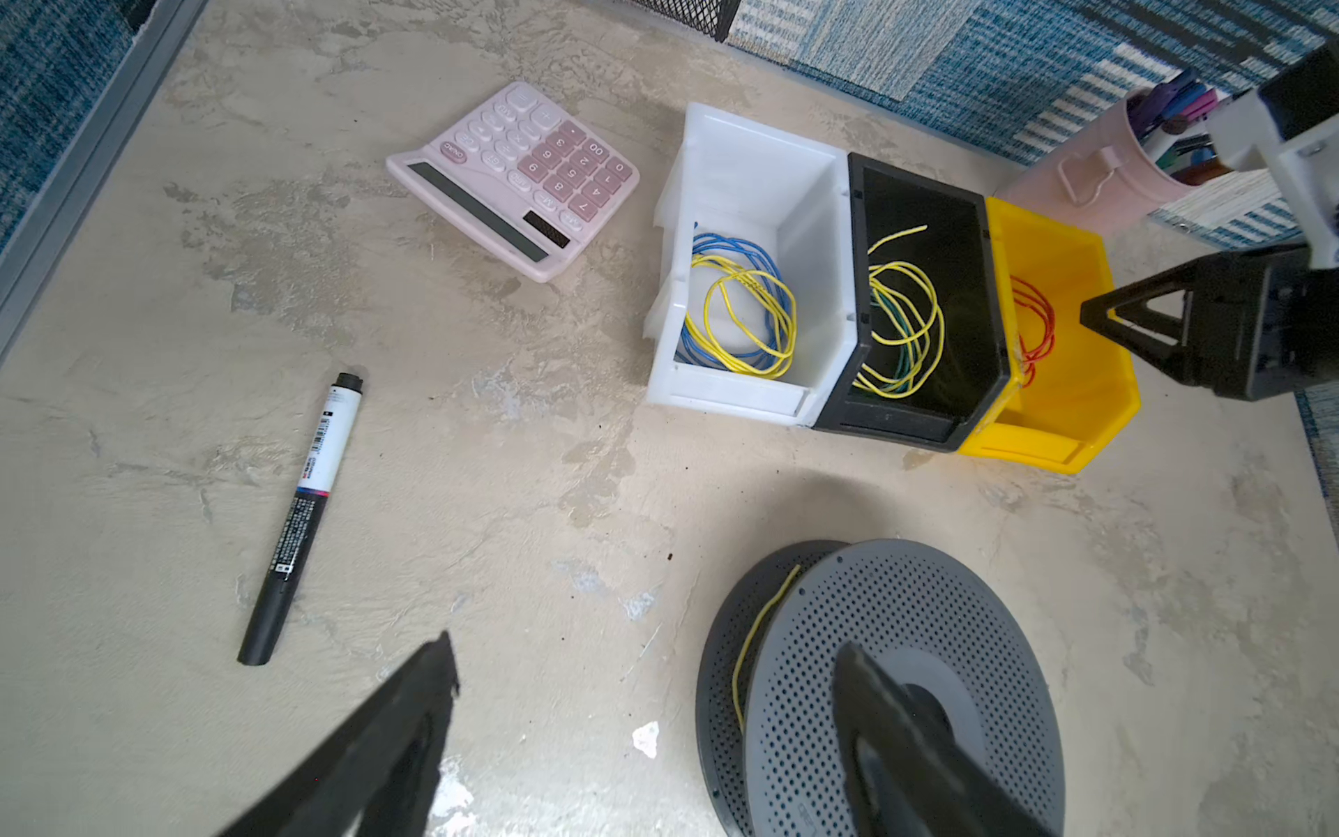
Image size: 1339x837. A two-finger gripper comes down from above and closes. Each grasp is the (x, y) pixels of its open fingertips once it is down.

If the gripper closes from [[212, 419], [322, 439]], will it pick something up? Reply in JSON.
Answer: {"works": false, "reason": "finger_hits_object"}

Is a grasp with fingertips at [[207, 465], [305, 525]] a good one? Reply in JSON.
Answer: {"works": false, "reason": "finger_hits_object"}

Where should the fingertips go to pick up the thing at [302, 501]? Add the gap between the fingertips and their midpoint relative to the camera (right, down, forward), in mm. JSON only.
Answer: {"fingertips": [[276, 502], [347, 515]], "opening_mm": 36, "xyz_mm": [-185, 55, 263]}

